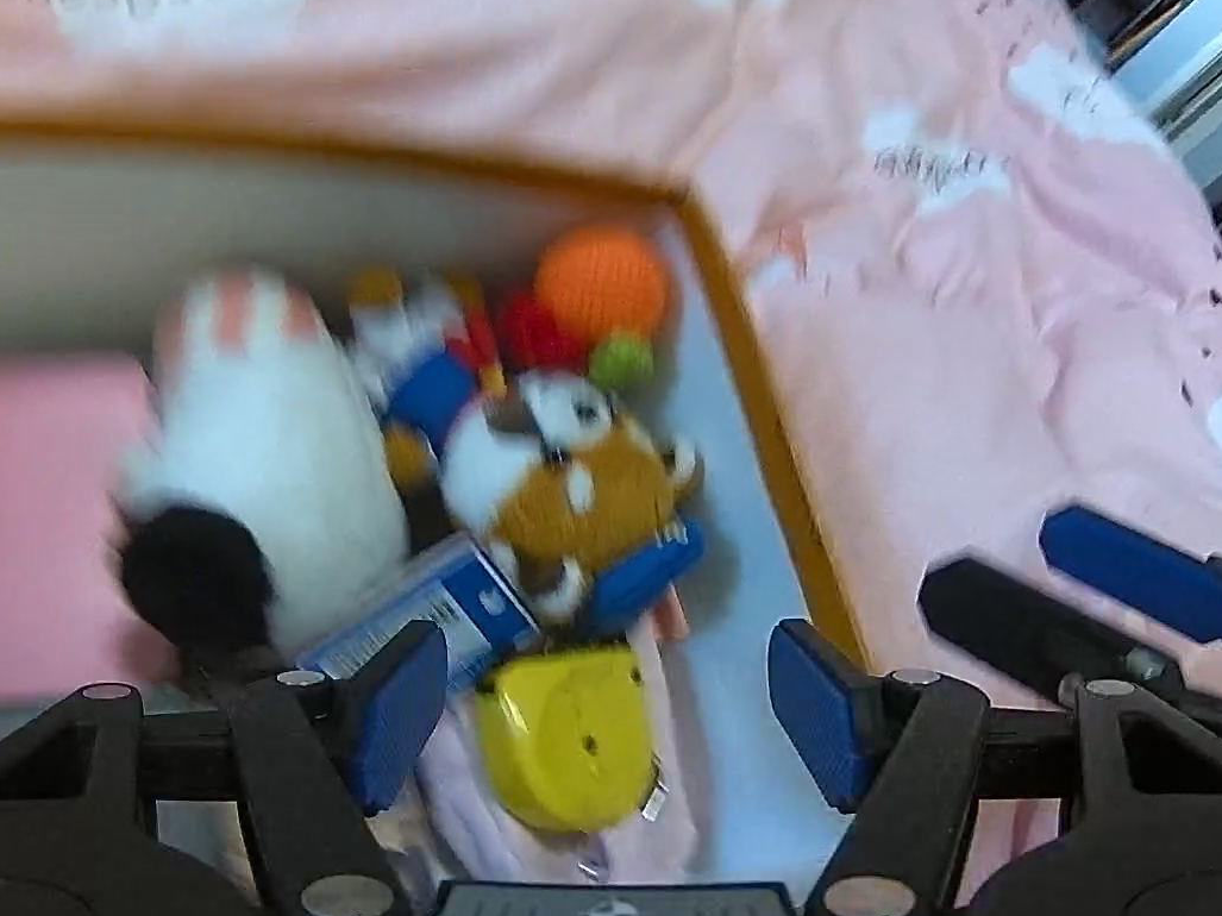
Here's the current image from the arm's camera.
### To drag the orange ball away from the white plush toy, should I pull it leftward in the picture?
no

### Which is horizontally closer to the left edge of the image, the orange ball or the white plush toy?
the white plush toy

